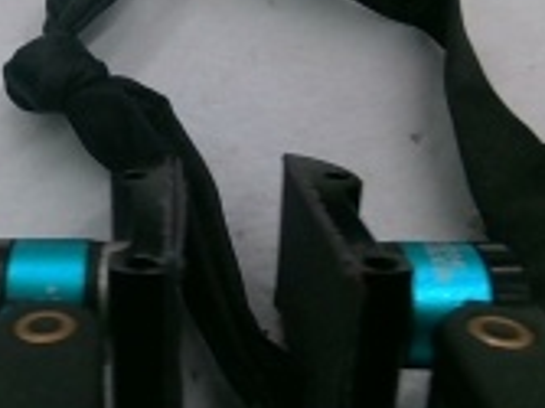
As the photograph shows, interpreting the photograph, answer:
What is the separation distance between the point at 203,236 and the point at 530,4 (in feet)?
0.28

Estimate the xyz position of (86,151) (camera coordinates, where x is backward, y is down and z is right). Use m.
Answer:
(-0.121, -0.009, -0.033)

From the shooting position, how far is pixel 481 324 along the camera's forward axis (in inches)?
2.87

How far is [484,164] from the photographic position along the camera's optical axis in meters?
0.12

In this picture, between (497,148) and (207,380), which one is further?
(497,148)

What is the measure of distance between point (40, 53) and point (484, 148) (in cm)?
7.6

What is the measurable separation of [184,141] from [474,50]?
5.6 cm

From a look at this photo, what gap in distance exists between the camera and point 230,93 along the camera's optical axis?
0.421ft

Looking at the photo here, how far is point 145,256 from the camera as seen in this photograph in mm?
73

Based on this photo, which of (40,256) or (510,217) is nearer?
(40,256)

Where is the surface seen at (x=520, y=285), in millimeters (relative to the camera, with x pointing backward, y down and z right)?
(-81, 9, 26)

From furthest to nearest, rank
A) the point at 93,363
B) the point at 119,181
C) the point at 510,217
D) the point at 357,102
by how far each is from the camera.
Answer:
the point at 357,102, the point at 510,217, the point at 119,181, the point at 93,363

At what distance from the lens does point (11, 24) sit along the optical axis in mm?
131

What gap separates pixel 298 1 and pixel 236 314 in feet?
0.23

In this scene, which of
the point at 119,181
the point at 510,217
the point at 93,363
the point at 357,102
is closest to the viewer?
the point at 93,363

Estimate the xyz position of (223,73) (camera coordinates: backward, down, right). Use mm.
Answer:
(-130, -24, -9)

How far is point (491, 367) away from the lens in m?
0.07

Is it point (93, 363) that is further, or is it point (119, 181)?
point (119, 181)

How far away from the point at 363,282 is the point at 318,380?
0.057 ft

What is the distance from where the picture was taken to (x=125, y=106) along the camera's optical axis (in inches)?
3.96

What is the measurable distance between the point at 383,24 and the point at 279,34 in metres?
0.02

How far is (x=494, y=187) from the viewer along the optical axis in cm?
11.9

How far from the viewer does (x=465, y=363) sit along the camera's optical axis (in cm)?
6.7
